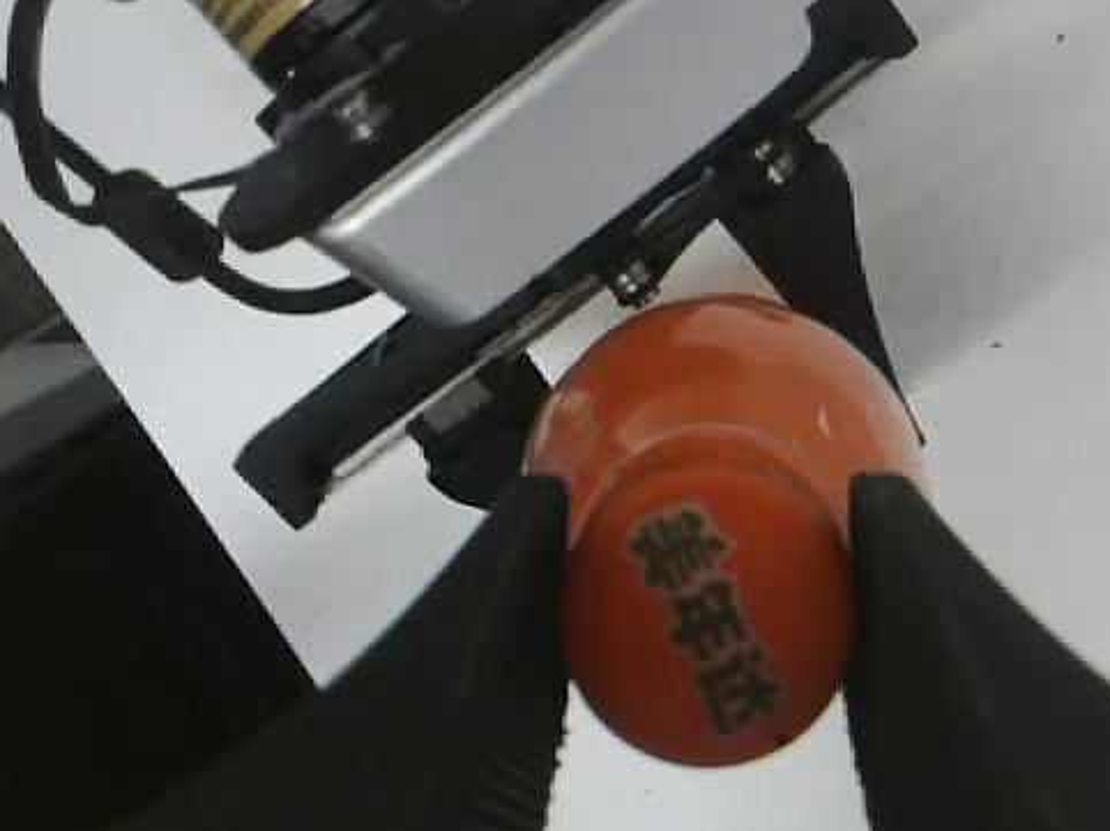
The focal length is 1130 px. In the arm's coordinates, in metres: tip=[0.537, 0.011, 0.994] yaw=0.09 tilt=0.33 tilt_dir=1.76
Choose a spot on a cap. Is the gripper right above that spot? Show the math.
Cap: at (708, 608)
Going straight down, the gripper lands at: (712, 561)
Error right in the picture ≈ 0.000 m
Error up in the picture ≈ 0.001 m
Picture right, in the arm's axes = (cos(yaw), sin(yaw)) = (cos(0.09), sin(0.09)) = (0.996, 0.090)
Picture up, in the arm's axes = (-sin(yaw), cos(yaw)) = (-0.090, 0.996)
Move = error right × picture right + error up × picture up = 0.000 × (0.996, 0.090) + 0.001 × (-0.090, 0.996) = (0.000, 0.001) m
Target = tip + move = (0.537, 0.011) + (0.000, 0.001) = (0.537, 0.012) m
Distance to move = √(0.000² + 0.001²) = 0.001 m
Lined up (within 0.02 m)? 0.001 < 0.02, so yes
